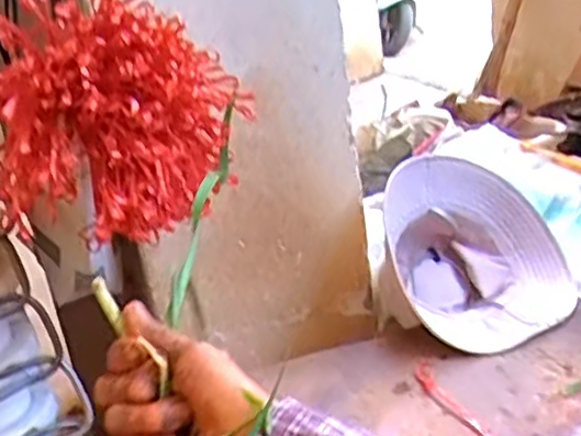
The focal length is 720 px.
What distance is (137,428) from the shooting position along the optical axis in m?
0.395

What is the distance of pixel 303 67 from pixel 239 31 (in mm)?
87

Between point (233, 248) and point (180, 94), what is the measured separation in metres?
0.292

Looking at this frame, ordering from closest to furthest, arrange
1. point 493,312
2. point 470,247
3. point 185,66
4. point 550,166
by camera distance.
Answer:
point 185,66
point 493,312
point 470,247
point 550,166

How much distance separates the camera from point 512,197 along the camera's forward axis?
3.510ft

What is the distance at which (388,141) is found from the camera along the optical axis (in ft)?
6.342

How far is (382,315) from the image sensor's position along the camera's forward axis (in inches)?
38.28

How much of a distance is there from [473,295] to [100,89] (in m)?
0.608

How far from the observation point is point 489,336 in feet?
2.681

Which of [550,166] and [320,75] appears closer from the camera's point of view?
[320,75]

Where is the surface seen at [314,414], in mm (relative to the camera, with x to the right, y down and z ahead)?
(13, 105, 383)

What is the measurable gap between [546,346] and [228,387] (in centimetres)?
51.9

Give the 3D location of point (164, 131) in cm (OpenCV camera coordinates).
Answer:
(-11.0, -7.6, 64.2)

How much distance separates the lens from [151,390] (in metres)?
0.402

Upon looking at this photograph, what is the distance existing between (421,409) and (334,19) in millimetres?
497

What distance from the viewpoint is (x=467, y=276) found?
1032 millimetres

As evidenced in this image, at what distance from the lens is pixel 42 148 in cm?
61.1

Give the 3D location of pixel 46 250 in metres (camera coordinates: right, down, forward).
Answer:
(-0.288, 0.039, 0.868)

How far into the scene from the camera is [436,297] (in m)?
1.014

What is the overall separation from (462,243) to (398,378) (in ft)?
1.137

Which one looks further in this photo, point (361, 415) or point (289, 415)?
point (361, 415)

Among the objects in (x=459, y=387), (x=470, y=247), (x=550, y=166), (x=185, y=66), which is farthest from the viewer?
(x=550, y=166)
